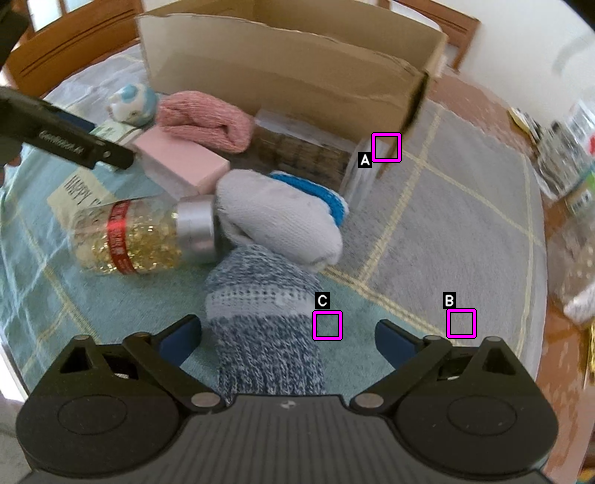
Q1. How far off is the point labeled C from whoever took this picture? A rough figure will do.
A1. Roughly 151 millimetres

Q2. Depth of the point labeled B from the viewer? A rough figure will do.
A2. Roughly 155 millimetres

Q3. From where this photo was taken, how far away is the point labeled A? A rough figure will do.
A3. Roughly 158 millimetres

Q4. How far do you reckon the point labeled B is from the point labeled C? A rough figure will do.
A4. Roughly 94 millimetres

